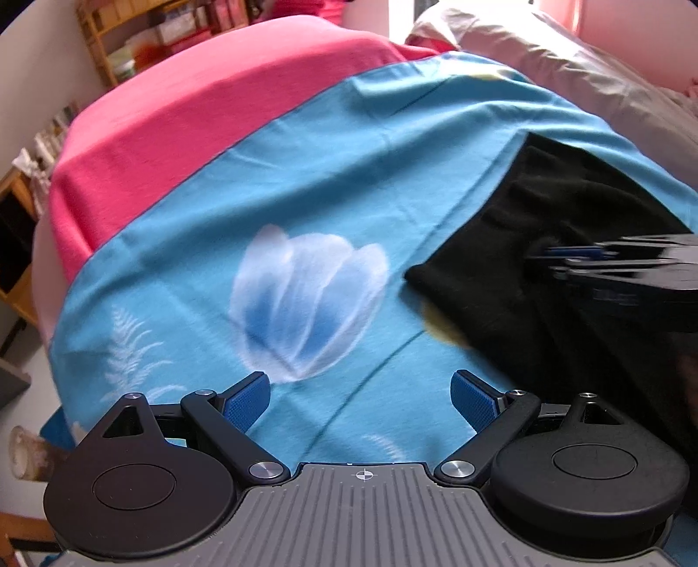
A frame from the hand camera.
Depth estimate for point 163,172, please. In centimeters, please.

24.5

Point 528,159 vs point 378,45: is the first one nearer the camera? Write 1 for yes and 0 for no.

1

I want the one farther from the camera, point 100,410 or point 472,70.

point 472,70

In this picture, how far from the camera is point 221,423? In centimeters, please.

8.0

